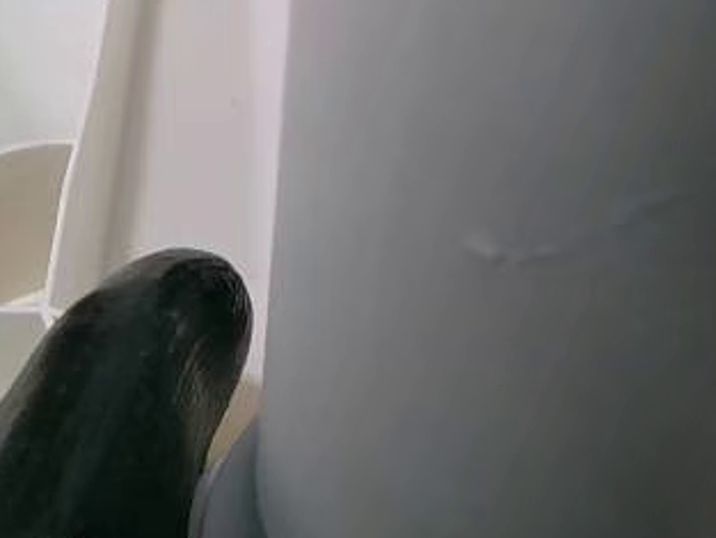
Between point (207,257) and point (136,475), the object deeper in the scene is point (207,257).
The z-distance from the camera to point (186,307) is 7.8 centimetres.
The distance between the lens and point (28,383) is 6.9 centimetres.
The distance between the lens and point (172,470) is 6.6 centimetres.
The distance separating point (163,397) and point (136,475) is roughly 0.7 centimetres.
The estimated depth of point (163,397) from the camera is 6.9 centimetres.
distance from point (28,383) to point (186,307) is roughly 1.5 centimetres
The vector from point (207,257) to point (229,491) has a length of 2.6 centimetres.
